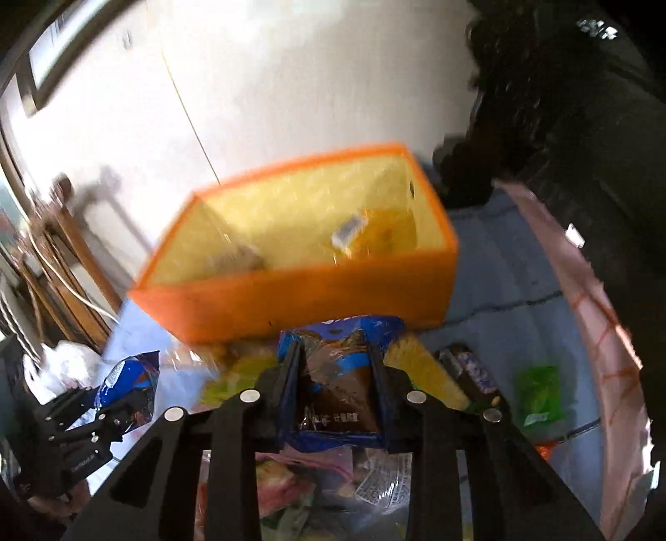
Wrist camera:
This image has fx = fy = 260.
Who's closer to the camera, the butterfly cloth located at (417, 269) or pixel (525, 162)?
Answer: no butterfly cloth in view
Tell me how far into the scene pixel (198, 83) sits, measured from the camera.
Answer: 28.4cm
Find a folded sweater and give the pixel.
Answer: not in frame
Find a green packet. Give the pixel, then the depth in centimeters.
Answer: (539, 395), 15.3cm
